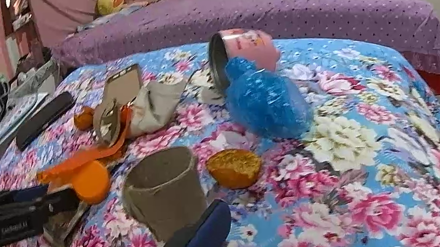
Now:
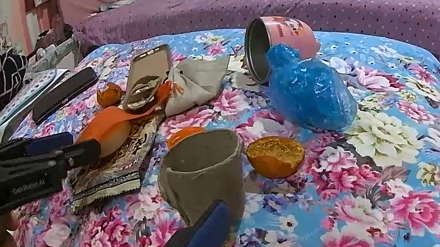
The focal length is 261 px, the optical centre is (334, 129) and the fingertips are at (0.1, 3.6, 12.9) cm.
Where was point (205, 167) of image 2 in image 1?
[161, 183]
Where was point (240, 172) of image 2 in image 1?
[199, 186]
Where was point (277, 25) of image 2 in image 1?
[235, 38]
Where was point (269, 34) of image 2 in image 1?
[227, 48]
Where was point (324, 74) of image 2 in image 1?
[276, 83]
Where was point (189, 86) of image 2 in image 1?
[151, 107]
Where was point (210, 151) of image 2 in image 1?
[168, 167]
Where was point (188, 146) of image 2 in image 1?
[148, 164]
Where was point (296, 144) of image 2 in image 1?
[252, 154]
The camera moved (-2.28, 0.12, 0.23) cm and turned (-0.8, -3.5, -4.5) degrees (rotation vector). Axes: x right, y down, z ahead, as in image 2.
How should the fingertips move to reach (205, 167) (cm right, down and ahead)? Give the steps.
Match in image 1: (161, 183)
Lens distortion: too large to triangulate
Depth by eye ≈ 14.0 cm
Right of the camera ≈ -7.6 cm
Down from the camera ≈ 2.2 cm
Offset = (right, down, depth) - fingertips = (-7.6, 2.2, 14.0) - (0.1, 3.6, 12.9) = (-7.7, -1.4, 1.1) cm
Would the fingertips close on that exact spot? no
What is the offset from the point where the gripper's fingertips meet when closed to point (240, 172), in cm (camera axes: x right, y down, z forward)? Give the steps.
Match in image 1: (199, 186)
Lens distortion: too large to triangulate
Depth by eye ≈ 14.2 cm
Right of the camera ≈ -5.4 cm
Down from the camera ≈ 2.5 cm
Offset = (right, down, depth) - fingertips = (-5.4, 2.5, 14.2) - (0.1, 3.6, 12.9) = (-5.5, -1.1, 1.3) cm
Would the fingertips close on that exact spot? no
